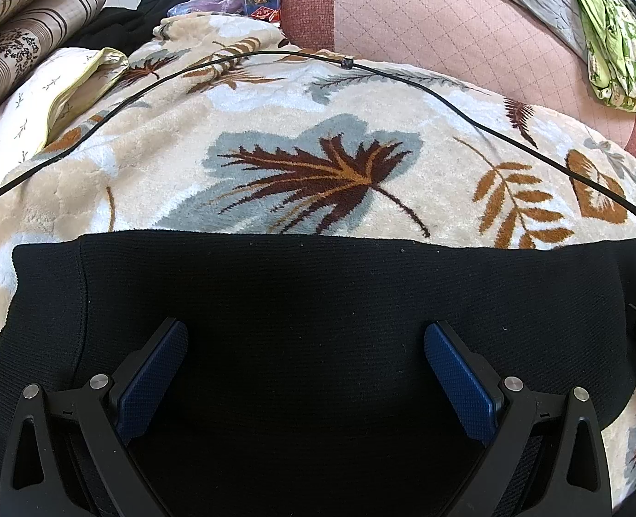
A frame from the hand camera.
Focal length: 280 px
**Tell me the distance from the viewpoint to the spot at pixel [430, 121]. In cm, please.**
The camera is 19.8 cm from the spot at pixel [430, 121].

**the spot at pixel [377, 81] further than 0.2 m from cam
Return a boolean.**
true

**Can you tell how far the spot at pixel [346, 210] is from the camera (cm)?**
Close to 14.1 cm.

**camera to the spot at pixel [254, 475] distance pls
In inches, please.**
I'd estimate 3.2 in.

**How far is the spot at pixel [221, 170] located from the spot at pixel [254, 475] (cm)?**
Roughly 15.7 cm.

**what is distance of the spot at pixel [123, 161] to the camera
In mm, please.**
That's 147 mm.

